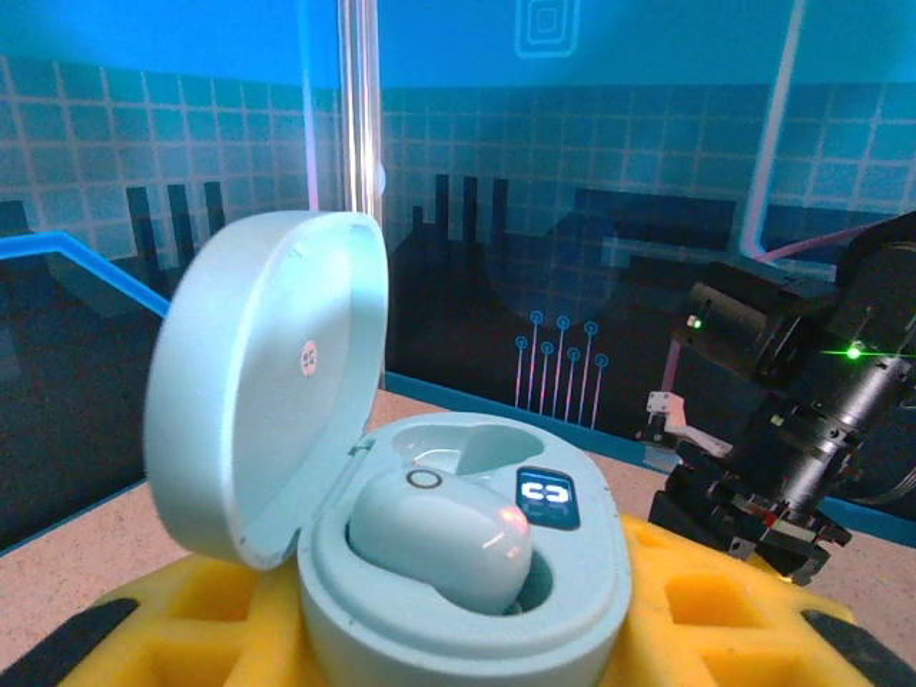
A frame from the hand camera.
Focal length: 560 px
Prompt: How far should the jaws open to grab the seated earbud at (437, 537)? I need it in cm.
Response: Looks like 1.2 cm.

Prompt: How much does the seated earbud at (437, 537) measure along its longest side? I need it in cm.
Response: 1.9 cm or so.

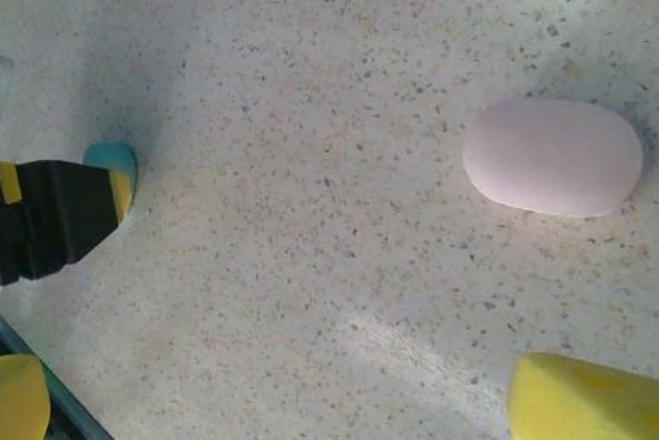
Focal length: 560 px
Prompt: How far should the jaws open to grab the pink case at (553, 157)? I need it in cm.
Response: Looks like 4.0 cm.

